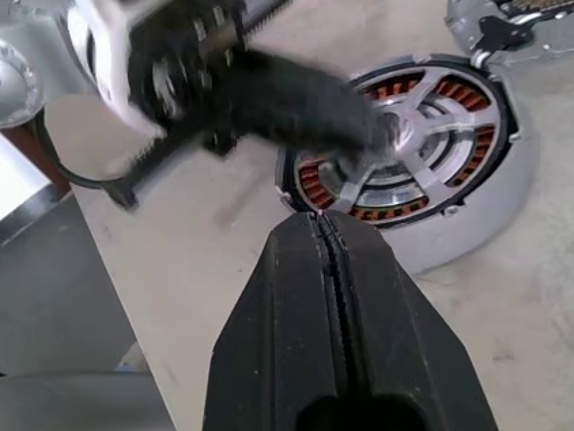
- Quick one: depth of the point at <457, 186>? Use a full sentence.
- The distance between the lens and the point at <457, 186> is 17.9 centimeters.
- What's the range from the camera to the spoked rotor at <442, 123>? Use a full sentence.
- The spoked rotor at <442, 123> sits 19.8 centimeters from the camera.
- How far does the motor housing at <476, 212> sit from the spoked rotor at <442, 123>? Use a full sentence.
- The segment joining the spoked rotor at <442, 123> and the motor housing at <476, 212> has a length of 4.0 centimeters.
- Which has the lower depth value, the point at <155, 116> or the point at <520, 371>? Use a full sentence.
- Of the point at <155, 116> and the point at <520, 371>, the one in front from the camera's view is the point at <520, 371>.
- Find the depth of the motor housing at <476, 212>. Use a full sentence.
- The motor housing at <476, 212> is at a depth of 17.5 centimeters.
